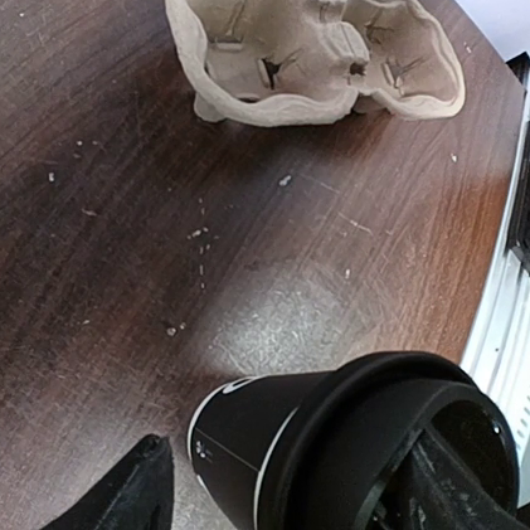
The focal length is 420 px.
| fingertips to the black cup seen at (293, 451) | 7 millimeters |
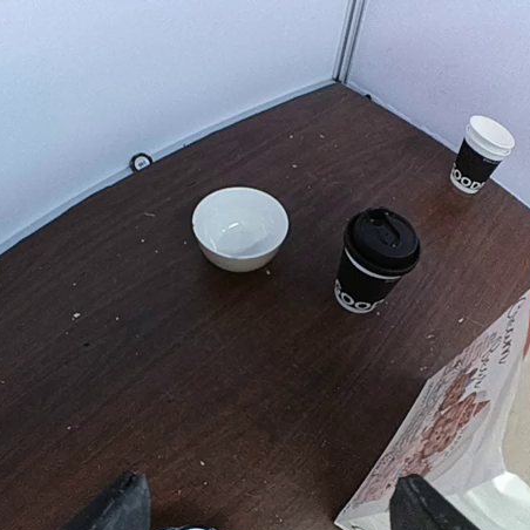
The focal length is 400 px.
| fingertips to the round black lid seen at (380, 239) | 347 millimeters |
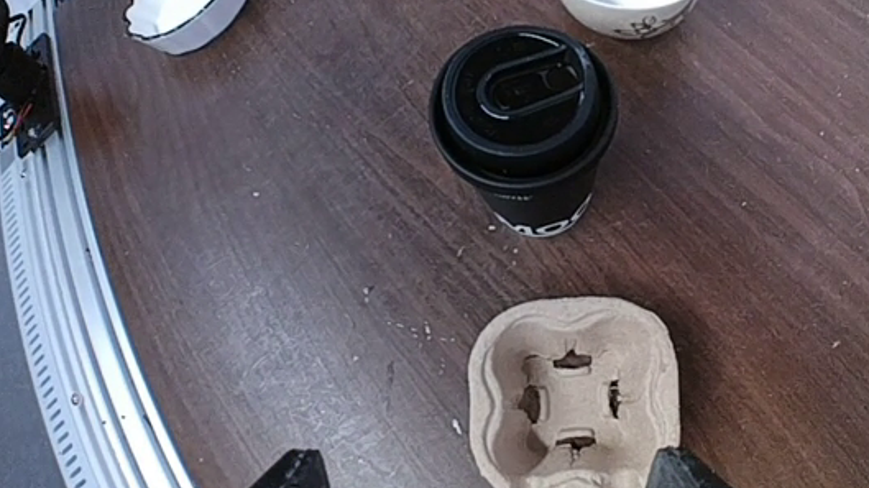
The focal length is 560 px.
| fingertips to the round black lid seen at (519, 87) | 186 millimeters |
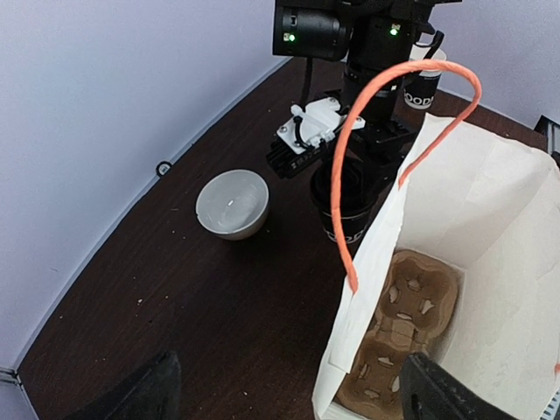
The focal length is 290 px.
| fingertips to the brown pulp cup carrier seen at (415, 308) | 333 millimeters |
